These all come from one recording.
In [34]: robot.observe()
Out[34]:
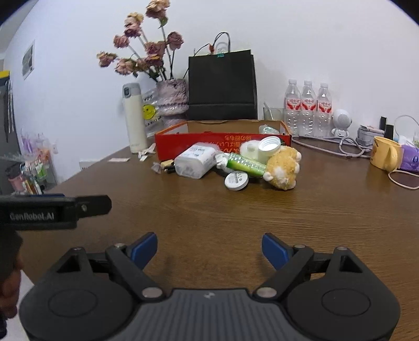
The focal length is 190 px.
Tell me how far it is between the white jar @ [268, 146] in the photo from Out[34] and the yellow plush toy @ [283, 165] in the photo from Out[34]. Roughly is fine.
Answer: 2 inches
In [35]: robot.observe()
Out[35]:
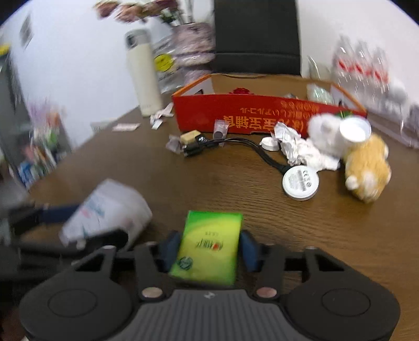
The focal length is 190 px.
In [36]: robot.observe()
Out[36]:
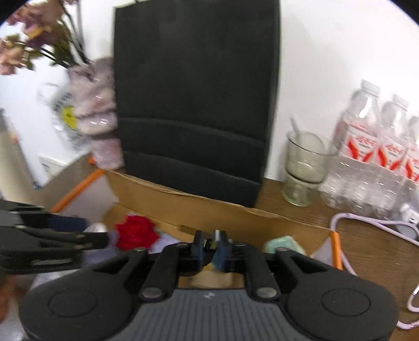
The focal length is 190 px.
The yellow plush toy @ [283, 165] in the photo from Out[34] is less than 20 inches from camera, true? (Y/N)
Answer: Y
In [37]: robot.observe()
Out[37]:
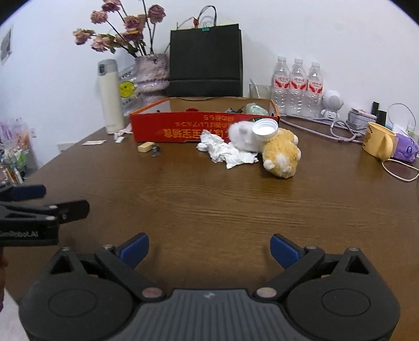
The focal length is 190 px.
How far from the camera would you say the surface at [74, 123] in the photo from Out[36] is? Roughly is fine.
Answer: 15 inches
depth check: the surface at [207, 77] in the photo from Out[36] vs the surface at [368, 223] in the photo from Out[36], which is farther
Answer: The surface at [368, 223] in the photo from Out[36]
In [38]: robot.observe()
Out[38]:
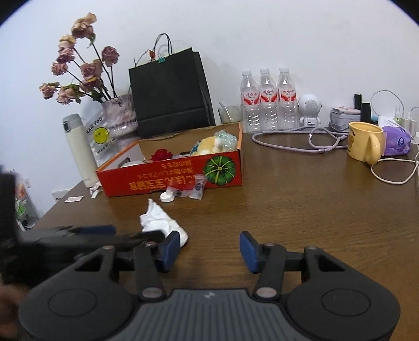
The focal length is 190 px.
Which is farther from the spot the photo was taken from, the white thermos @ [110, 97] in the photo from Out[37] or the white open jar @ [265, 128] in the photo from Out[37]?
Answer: The white thermos
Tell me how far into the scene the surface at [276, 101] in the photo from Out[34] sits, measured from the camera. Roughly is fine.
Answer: 27 inches
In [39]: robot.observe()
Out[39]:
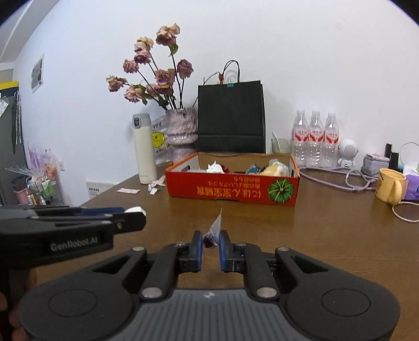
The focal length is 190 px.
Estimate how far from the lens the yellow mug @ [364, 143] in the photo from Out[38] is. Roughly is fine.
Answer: 13 inches
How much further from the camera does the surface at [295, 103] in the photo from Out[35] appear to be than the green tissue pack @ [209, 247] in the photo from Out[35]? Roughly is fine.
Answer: 4 inches
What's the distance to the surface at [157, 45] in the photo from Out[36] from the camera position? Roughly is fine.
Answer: 8 inches
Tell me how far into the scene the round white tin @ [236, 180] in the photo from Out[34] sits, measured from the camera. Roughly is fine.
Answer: 13 inches
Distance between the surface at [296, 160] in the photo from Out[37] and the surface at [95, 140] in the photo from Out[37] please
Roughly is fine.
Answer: 21 inches
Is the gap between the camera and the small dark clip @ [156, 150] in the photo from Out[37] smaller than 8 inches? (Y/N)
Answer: N
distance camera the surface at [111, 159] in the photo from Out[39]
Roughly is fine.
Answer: 43 inches
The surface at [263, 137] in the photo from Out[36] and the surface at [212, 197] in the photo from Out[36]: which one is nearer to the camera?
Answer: The surface at [263, 137] in the photo from Out[36]
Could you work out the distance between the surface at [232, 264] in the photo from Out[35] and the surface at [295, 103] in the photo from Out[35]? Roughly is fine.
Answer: 9 inches
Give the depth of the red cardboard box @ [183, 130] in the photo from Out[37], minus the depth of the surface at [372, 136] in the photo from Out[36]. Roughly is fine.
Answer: 7 inches
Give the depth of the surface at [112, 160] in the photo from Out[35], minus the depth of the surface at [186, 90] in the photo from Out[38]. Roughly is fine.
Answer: -9 inches
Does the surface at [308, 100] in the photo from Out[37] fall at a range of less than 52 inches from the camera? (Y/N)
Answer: Y
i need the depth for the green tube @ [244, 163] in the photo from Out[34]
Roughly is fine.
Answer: 13 inches
